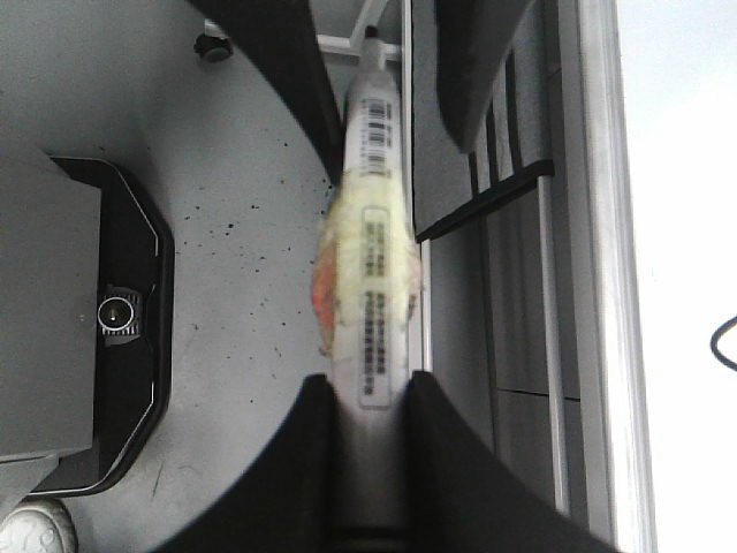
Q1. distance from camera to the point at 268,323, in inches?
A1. 40.9 inches

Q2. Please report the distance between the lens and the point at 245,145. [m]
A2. 1.085 meters

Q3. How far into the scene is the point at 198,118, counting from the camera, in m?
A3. 1.072 meters

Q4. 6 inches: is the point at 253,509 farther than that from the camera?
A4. No

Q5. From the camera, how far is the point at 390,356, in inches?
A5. 4.1 inches

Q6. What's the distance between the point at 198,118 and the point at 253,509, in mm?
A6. 1094 millimeters

